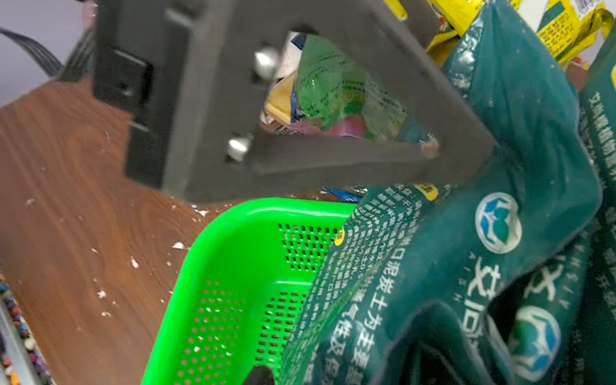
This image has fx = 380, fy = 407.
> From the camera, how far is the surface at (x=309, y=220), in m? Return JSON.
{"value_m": 0.336}
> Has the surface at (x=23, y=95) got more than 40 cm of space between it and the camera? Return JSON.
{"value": true}
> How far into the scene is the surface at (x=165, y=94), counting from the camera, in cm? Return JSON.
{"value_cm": 8.1}
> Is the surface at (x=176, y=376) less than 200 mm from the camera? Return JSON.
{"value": false}
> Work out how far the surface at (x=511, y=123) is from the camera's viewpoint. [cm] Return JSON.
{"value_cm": 10.5}
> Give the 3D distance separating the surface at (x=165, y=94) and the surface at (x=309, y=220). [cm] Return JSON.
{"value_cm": 26.1}
